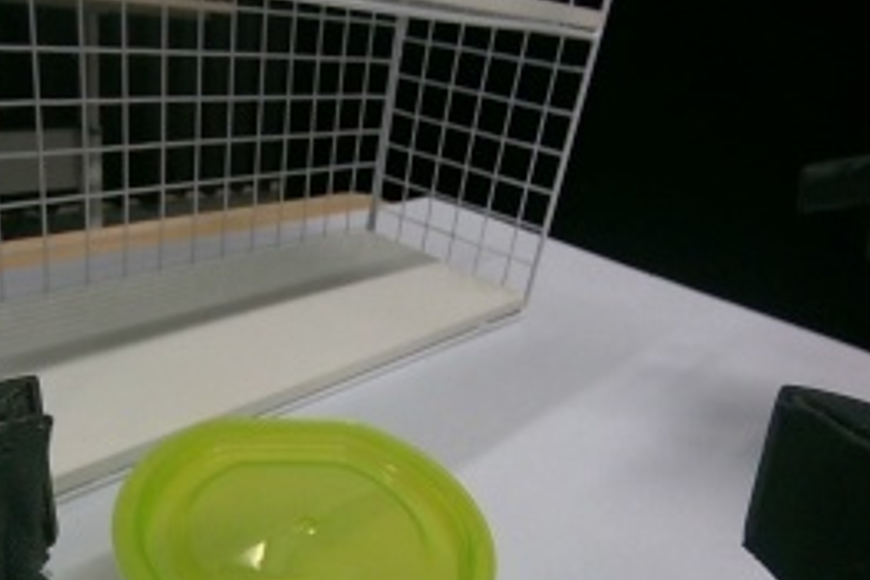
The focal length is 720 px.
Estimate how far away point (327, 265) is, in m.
0.51
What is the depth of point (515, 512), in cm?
31.9
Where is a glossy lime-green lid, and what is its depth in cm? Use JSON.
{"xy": [304, 542], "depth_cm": 19.9}
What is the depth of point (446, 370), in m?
0.43
